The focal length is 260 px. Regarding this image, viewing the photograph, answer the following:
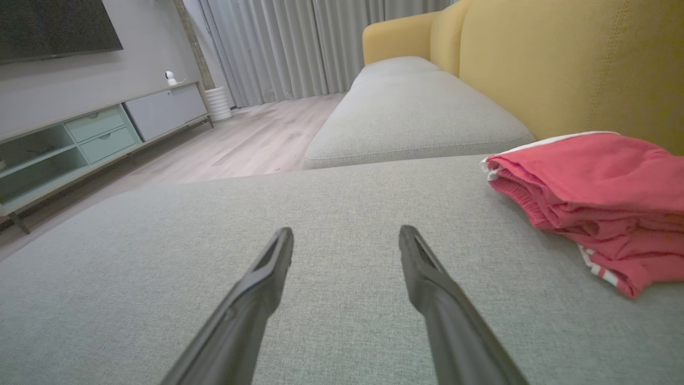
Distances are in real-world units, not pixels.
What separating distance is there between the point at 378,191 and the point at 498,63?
78.6 centimetres

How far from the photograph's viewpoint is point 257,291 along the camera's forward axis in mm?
77

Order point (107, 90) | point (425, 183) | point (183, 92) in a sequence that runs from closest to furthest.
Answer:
point (425, 183), point (107, 90), point (183, 92)

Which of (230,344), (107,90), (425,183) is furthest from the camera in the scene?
(107,90)

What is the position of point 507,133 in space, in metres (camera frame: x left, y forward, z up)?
(-0.354, 0.559, 0.172)

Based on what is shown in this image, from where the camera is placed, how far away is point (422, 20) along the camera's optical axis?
7.451 feet

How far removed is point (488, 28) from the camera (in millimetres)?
890

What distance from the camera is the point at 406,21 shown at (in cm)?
231.3

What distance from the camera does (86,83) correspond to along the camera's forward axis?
195.7 cm

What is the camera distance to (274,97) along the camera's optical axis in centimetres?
372.3

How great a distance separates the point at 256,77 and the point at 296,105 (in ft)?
3.100

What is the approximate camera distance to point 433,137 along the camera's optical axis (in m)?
0.583

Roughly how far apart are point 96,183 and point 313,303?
8.349 ft

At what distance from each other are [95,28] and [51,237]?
259.2 centimetres

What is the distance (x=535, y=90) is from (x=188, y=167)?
1.989 metres

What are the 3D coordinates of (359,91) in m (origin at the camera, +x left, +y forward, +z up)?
(-0.078, 1.166, 0.543)

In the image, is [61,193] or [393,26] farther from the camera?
[393,26]

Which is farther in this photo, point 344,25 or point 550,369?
point 344,25

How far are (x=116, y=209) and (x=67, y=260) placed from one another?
14.8 cm

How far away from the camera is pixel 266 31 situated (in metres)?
3.284

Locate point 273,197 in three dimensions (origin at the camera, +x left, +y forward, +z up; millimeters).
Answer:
(99, 378, 24)

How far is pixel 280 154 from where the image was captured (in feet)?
5.792

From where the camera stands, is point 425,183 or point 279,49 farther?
point 279,49
